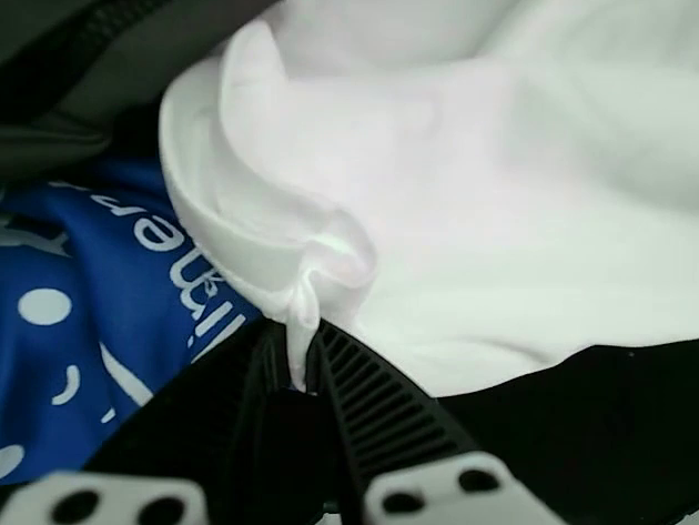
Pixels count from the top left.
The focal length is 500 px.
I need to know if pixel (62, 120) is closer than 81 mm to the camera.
no
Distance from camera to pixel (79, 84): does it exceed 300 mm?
no
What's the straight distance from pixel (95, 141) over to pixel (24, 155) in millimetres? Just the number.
17
